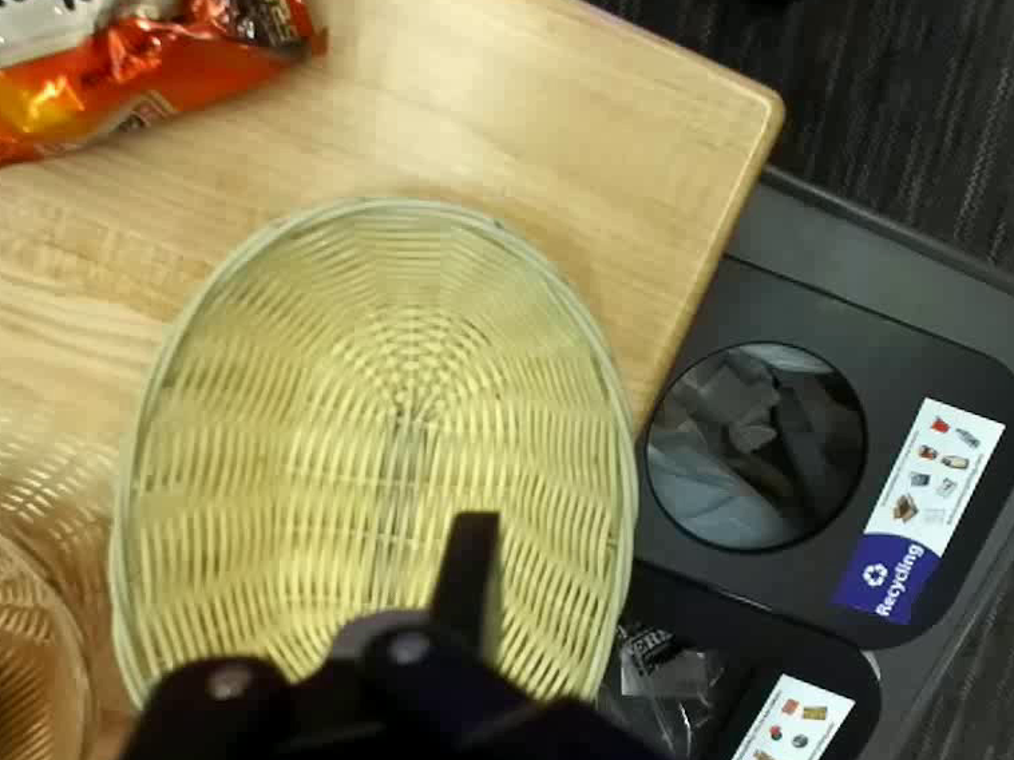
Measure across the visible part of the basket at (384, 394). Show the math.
Actual span ≈ 16.0 cm
Opposite edges: (124, 453), (632, 445)
Span in the image = √((632 − 124)² + (453 − 445)²) = 508 px
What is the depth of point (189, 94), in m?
0.308
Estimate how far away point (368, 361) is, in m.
0.348
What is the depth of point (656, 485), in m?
0.865
